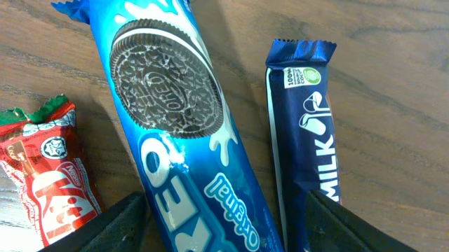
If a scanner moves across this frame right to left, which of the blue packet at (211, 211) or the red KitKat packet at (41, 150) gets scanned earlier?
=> the blue packet
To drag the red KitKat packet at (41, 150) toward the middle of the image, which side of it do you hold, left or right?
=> right
